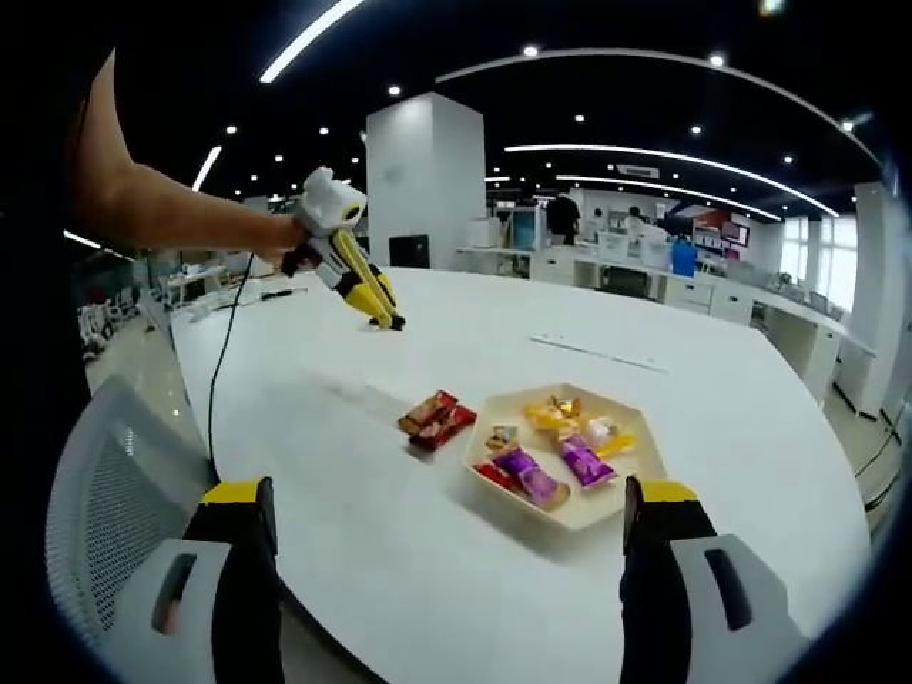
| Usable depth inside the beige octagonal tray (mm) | 27 |
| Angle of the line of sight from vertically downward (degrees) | 68 |
